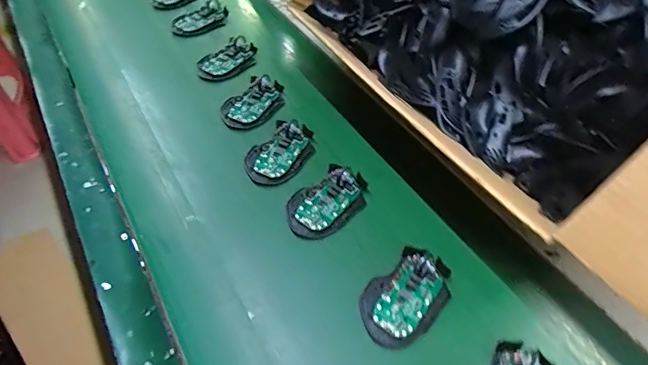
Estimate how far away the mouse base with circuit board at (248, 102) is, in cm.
67.1
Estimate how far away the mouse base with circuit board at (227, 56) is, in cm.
74.9
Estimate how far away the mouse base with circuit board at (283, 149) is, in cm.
60.3
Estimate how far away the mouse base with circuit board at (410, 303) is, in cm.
46.7
